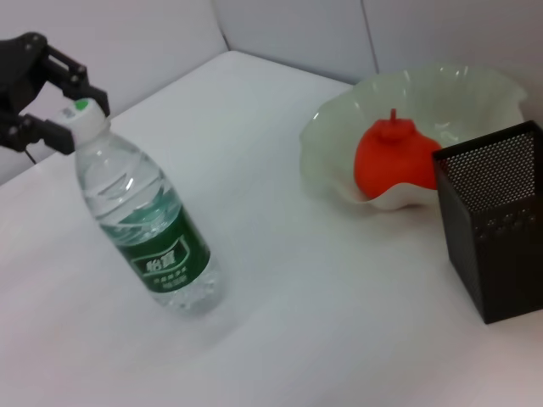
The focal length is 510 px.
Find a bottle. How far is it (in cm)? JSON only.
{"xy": [132, 201], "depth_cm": 38.2}
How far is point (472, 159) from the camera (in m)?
0.367
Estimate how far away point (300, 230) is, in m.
0.520
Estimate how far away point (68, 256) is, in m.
0.623
